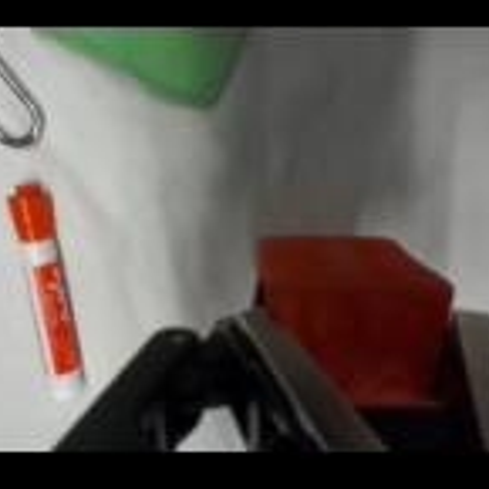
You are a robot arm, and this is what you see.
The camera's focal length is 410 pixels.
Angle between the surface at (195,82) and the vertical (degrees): 57
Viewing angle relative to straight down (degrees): 16
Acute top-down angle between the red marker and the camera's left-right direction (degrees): 86
